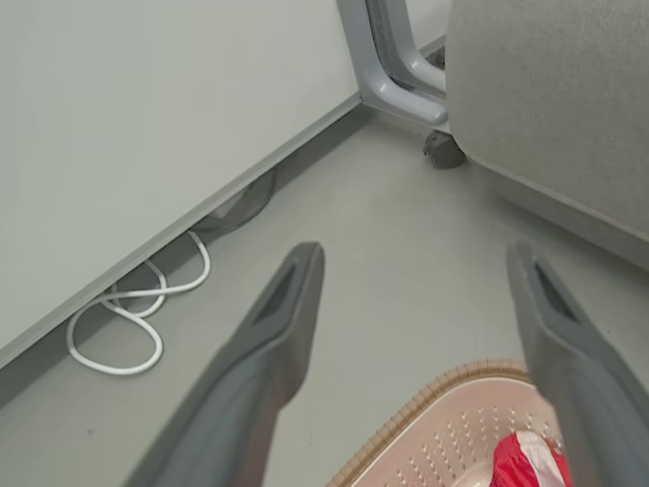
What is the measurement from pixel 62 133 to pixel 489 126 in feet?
1.409

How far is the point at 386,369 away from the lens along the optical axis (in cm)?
53.0

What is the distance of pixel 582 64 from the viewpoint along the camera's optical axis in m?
0.339

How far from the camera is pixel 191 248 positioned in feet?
2.418

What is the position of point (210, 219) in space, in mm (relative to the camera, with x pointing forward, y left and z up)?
(747, 159, 36)

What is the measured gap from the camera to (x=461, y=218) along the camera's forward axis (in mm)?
634

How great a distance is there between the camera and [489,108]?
45.4 centimetres

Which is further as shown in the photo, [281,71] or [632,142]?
[281,71]

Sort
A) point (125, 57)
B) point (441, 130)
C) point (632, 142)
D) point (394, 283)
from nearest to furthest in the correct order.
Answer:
point (632, 142) < point (125, 57) < point (394, 283) < point (441, 130)

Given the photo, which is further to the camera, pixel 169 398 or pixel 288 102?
pixel 288 102

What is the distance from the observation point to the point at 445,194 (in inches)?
26.45

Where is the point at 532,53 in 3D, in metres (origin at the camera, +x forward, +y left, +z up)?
(0.373, -0.174, 0.162)

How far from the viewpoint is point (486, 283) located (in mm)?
558

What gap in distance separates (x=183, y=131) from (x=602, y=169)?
1.546ft

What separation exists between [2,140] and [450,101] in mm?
438

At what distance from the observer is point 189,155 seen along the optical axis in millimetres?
630

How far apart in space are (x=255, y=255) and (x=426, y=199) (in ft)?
0.821

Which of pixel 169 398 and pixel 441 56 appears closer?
pixel 169 398

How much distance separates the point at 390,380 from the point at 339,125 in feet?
1.588

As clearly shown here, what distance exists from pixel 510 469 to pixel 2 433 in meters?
0.574

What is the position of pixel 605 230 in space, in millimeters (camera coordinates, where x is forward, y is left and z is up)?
(435, -279, 13)

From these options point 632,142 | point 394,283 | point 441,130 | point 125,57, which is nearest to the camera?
point 632,142

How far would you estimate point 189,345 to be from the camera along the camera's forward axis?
0.631m
